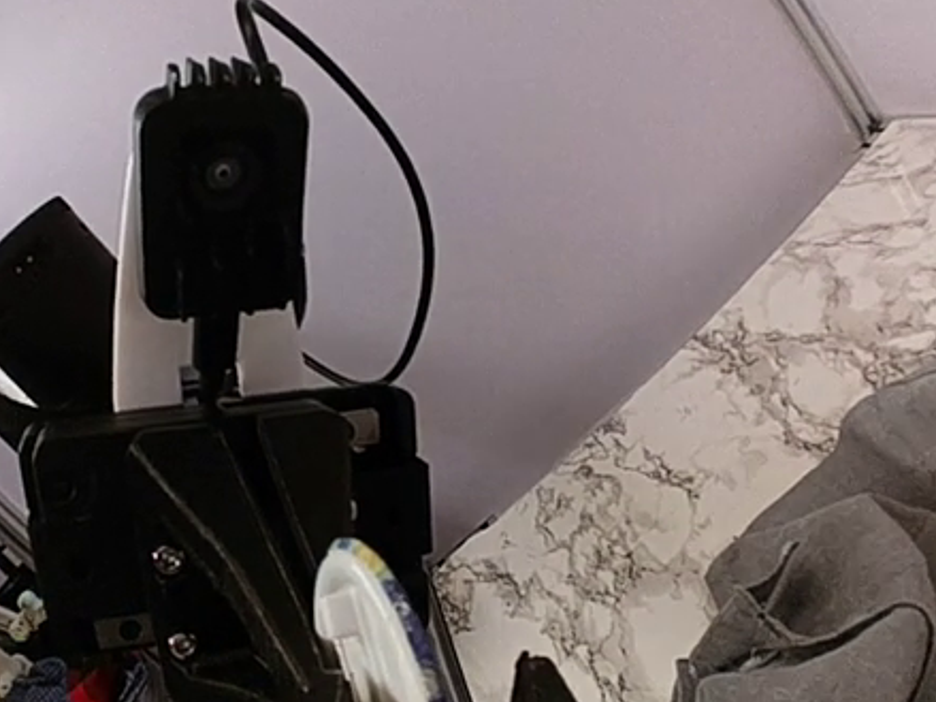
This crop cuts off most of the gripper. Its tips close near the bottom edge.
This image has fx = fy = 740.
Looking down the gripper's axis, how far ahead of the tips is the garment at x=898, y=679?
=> 5.8 cm
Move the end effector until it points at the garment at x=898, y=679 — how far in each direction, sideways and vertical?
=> right by 16.3 cm, down by 10.4 cm
